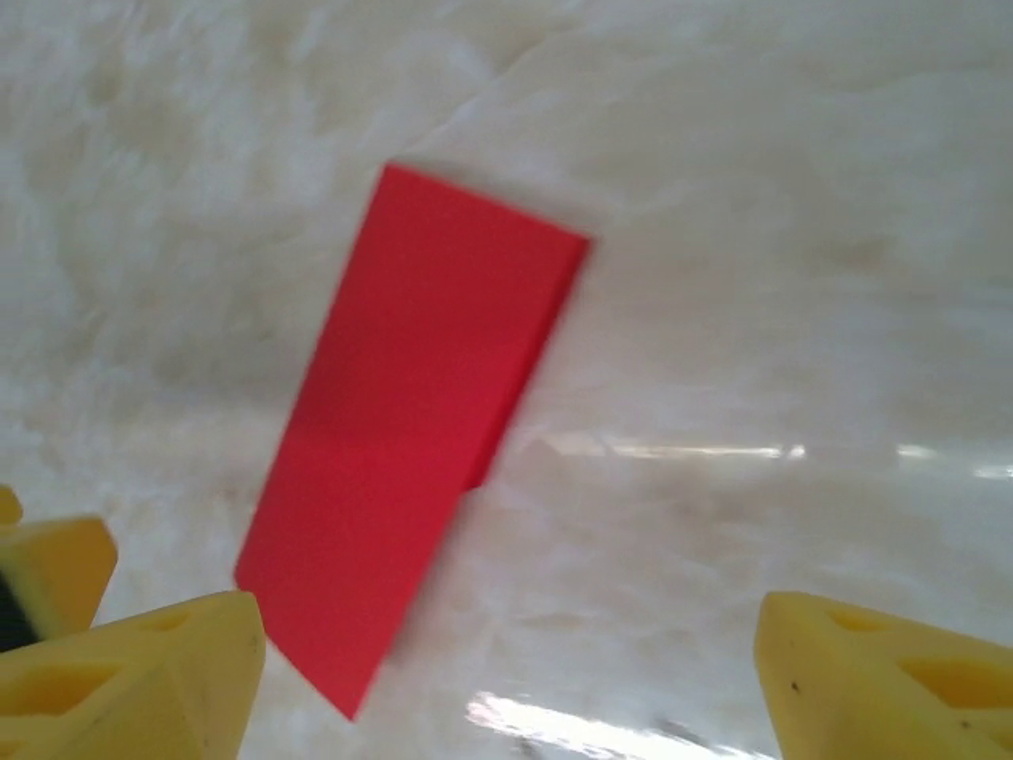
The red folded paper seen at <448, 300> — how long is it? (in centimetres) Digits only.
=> 20.3
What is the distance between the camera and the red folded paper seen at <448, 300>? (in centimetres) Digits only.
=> 23.4
